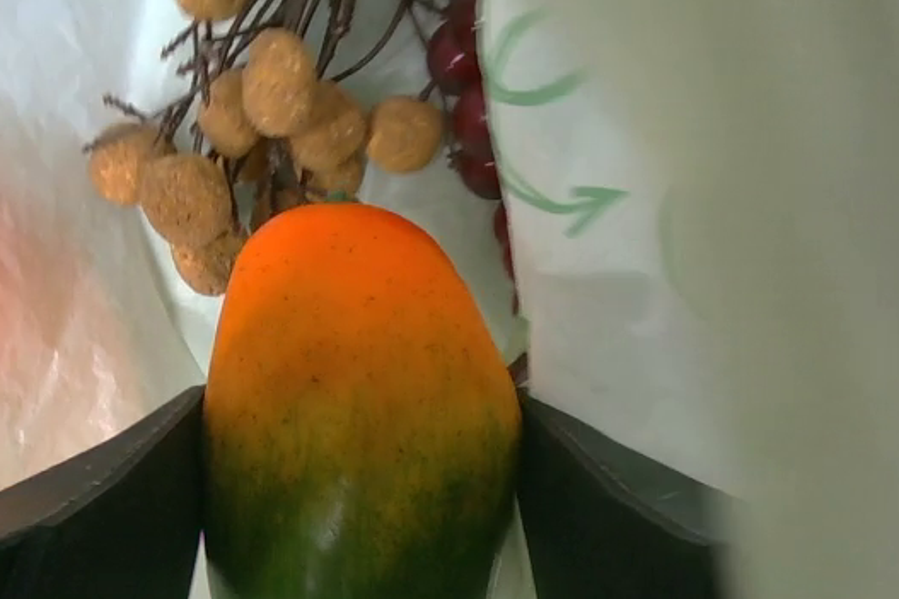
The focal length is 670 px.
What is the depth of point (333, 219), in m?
0.135
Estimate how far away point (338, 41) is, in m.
0.190
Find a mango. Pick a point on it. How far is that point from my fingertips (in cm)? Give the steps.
Where the fingertips would meet: at (350, 392), depth: about 14.9 cm
Mango: at (359, 424), depth: about 11.4 cm
Forward = object depth - fingertip depth = 11.4 - 14.9 = -3.5 cm
Right of the fingertips: about 0.2 cm
Down from the fingertips: about 0.1 cm
Distance = sqrt(forward^2 + right^2 + down^2) = sqrt((-3.5)^2 + 0.2^2 + 0.1^2) = 3.5 cm
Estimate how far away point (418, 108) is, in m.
0.188
